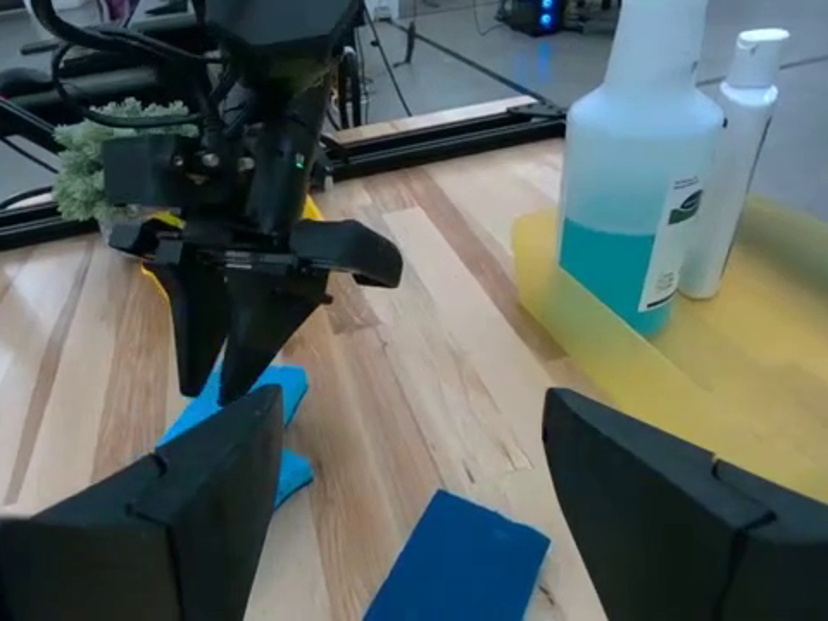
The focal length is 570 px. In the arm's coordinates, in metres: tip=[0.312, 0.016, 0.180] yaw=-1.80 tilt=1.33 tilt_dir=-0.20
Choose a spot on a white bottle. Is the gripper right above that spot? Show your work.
White bottle: at (742, 147)
Going straight down, the gripper lands: below the picture
Offset right in the picture ≈ 0.228 m
Offset up in the picture ≈ 0.281 m
Picture right, in the arm's axes = (cos(yaw), sin(yaw)) = (cos(-1.80), sin(-1.80)) = (-0.227, -0.974)
Picture up, in the arm's axes = (-sin(yaw), cos(yaw)) = (0.974, -0.227)
Move = offset right * picture right + offset up * picture up = 0.228 * (-0.227, -0.974) + 0.281 * (0.974, -0.227) = (0.222, -0.286) m
Goal = tip + move = (0.312, 0.016) + (0.222, -0.286) = (0.534, -0.270) m
Distance to move = sqrt(0.222^2 + (-0.286)^2) = 0.362 m
Lined up (within 0.02 m)? 0.362 >= 0.02, so no
